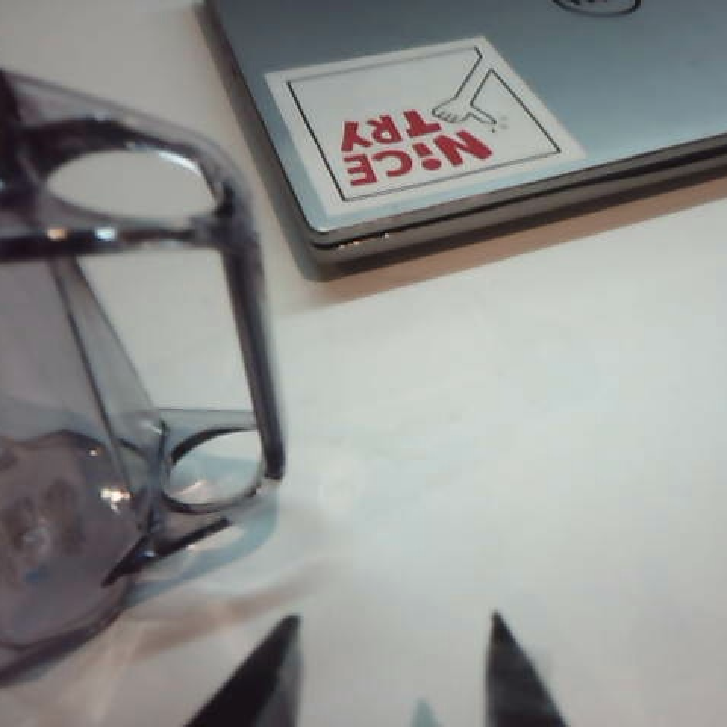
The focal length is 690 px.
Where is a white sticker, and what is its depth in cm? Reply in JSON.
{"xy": [391, 129], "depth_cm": 23.8}
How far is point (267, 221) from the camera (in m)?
0.237
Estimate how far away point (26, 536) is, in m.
0.161
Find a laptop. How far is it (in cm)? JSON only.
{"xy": [424, 120], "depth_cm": 24.2}
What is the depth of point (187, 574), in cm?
15.6
